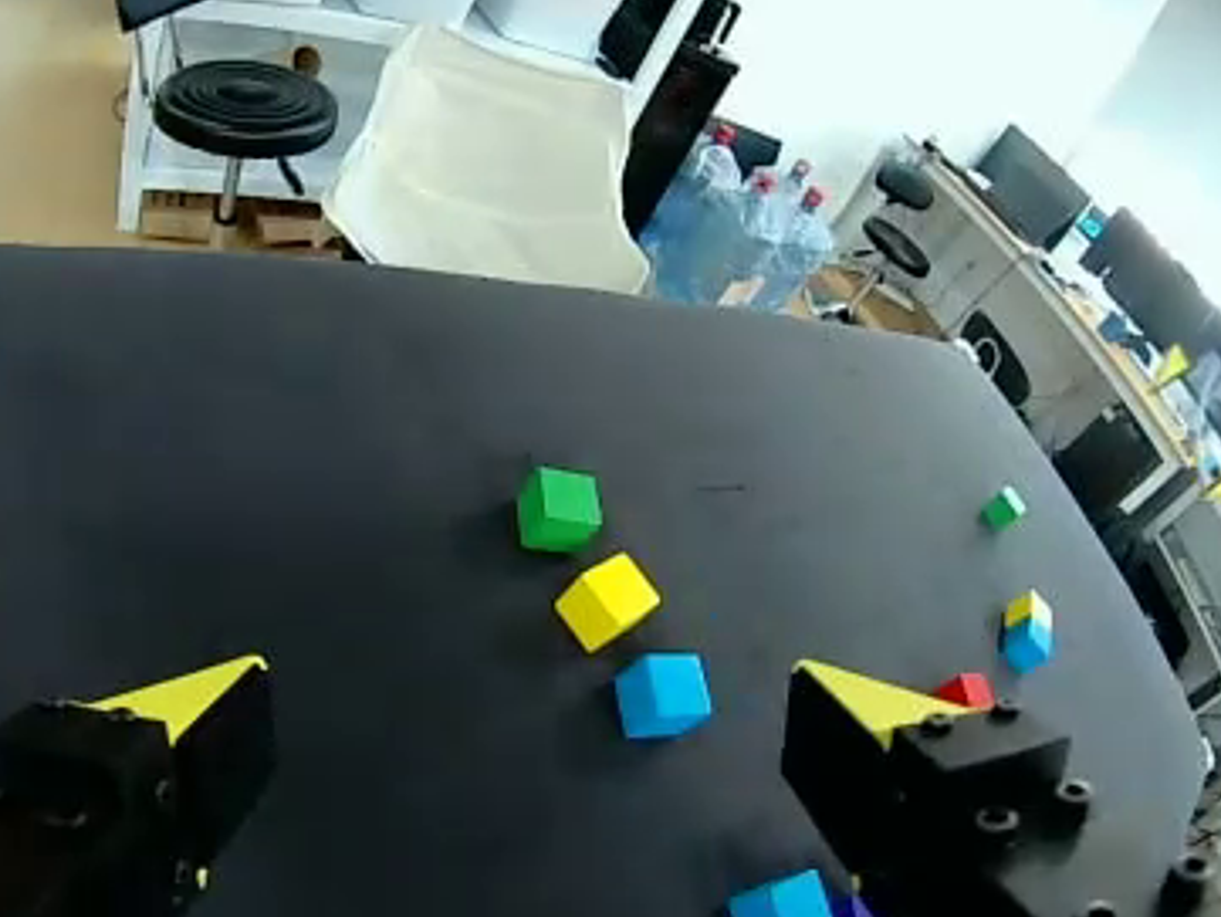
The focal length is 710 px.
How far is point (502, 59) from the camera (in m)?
1.263
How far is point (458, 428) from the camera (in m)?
0.387
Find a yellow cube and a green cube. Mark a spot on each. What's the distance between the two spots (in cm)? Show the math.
Yellow cube: pixel (610, 597), depth ~ 31.2 cm
Green cube: pixel (556, 505), depth ~ 33.7 cm
Difference in the image plane ~ 4.5 cm
Depth difference = 33.7 - 31.2 = 2.5 cm
Distance = sqrt(difference in the image plane**2 + depth difference**2) = sqrt(4.5**2 + 2.5**2) = 5.1 cm
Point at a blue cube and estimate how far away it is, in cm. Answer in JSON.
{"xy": [664, 691], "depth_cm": 28.8}
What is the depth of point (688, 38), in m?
1.766
